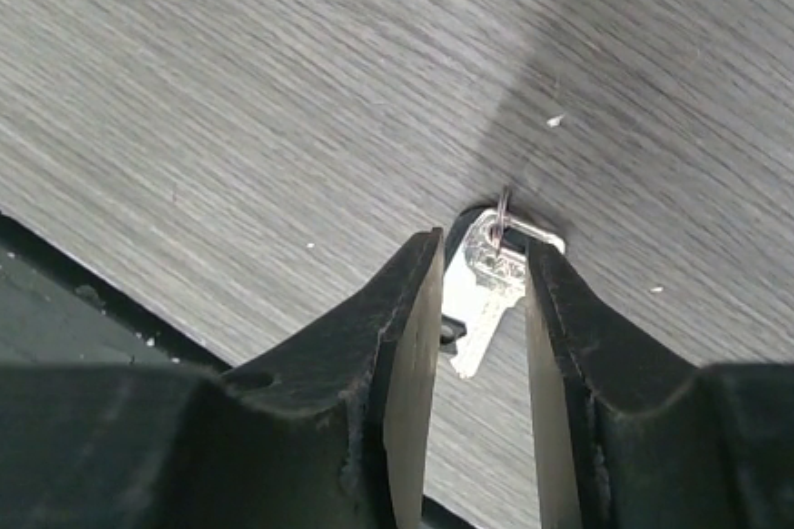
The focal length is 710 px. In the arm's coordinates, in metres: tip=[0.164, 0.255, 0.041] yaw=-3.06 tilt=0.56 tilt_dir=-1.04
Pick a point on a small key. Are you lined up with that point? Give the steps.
Small key: pixel (484, 293)
Where the gripper would land: (510, 207)
Gap right in the image ~ -0.006 m
Gap up in the image ~ -0.025 m
Image right, in the arm's axes = (cos(yaw), sin(yaw)) = (cos(-3.06), sin(-3.06)) = (-0.997, -0.082)
Image up, in the arm's axes = (-sin(yaw), cos(yaw)) = (0.082, -0.997)
Move = gap right * image right + gap up * image up = -0.006 * (-0.997, -0.082) + (-0.025) * (0.082, -0.997) = (0.004, 0.025) m
Target = tip + move = (0.164, 0.255) + (0.004, 0.025) = (0.168, 0.280) m
Length of the move = sqrt(0.004**2 + 0.025**2) = 0.025 m
Lined up (within 0.02 m)? 0.025 >= 0.02, so no
